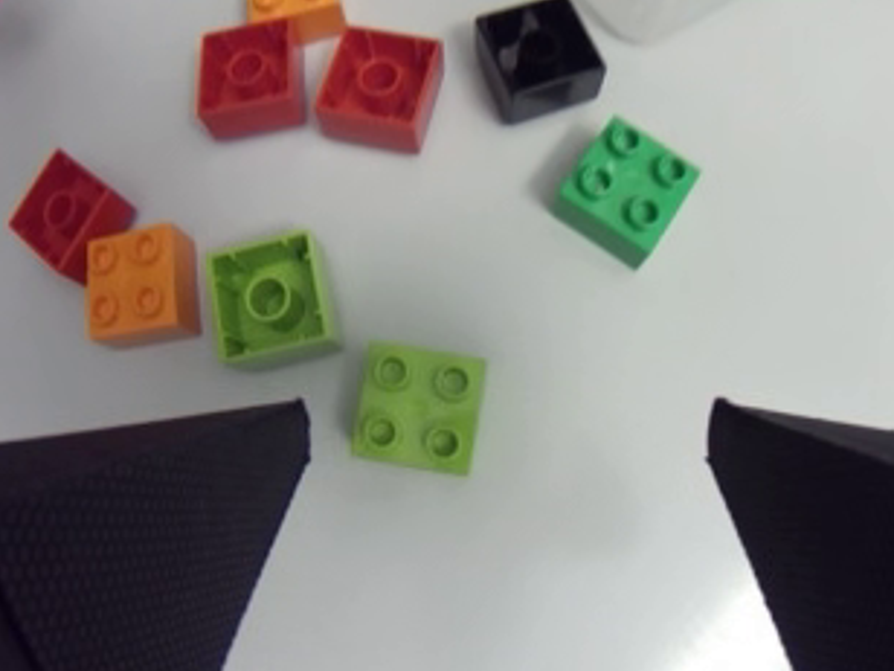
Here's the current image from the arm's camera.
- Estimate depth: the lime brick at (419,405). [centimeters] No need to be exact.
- 17 centimeters
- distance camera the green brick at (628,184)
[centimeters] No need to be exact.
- 19 centimeters
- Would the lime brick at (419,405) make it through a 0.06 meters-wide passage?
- yes
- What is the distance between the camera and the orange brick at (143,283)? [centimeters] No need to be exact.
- 17 centimeters
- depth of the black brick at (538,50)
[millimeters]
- 201 millimeters
